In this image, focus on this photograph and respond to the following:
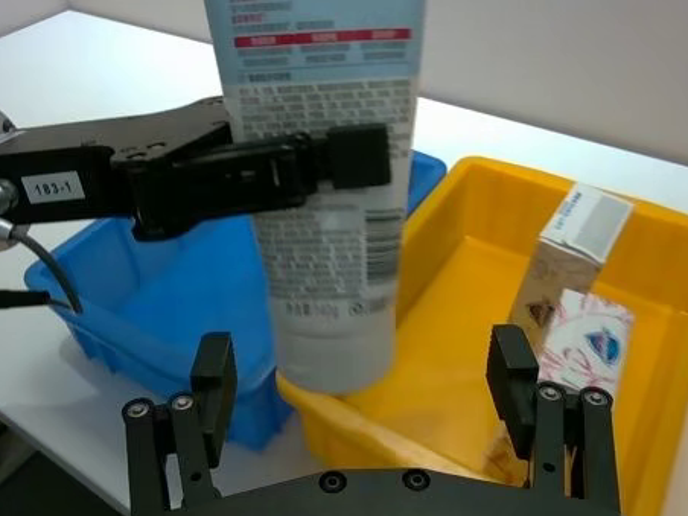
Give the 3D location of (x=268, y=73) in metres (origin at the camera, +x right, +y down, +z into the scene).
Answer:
(-0.021, -0.051, 0.168)

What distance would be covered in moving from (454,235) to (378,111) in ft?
0.919

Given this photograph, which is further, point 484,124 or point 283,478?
point 484,124

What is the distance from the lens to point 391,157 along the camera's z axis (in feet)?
0.595

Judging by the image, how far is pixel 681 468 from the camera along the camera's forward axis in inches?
12.59

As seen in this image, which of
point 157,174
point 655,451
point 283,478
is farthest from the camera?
point 283,478

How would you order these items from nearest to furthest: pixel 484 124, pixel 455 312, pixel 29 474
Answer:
pixel 455 312, pixel 484 124, pixel 29 474

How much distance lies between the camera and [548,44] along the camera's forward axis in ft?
1.736

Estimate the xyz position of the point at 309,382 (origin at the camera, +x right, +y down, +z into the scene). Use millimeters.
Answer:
(-13, 48, 230)

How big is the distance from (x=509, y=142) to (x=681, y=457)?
1.086ft

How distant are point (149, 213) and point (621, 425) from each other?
298mm

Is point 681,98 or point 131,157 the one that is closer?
point 131,157

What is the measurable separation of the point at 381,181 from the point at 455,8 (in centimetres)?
44.2

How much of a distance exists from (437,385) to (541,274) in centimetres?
9.6

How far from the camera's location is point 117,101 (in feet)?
2.256

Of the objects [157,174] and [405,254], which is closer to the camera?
[157,174]

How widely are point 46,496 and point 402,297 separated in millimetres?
927

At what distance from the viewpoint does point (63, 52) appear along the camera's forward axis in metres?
0.786

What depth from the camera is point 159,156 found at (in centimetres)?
16.3

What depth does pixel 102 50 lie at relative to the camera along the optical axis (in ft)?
2.568

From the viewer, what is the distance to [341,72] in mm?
167

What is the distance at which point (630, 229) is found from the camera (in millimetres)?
390

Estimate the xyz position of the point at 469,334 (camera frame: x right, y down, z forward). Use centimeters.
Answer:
(8.4, 5.1, 39.8)
